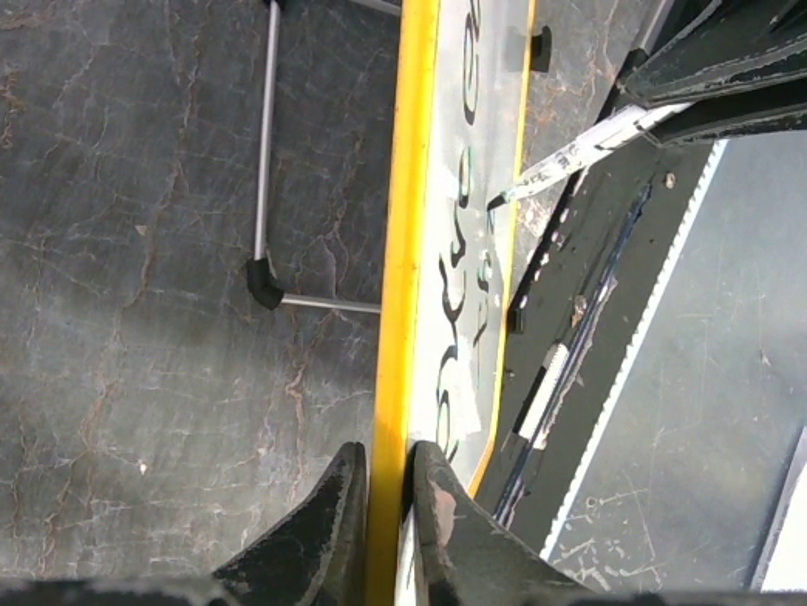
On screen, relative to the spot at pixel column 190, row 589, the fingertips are higher.
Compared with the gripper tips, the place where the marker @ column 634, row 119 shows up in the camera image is higher.
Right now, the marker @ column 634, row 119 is 133 mm from the gripper tips.
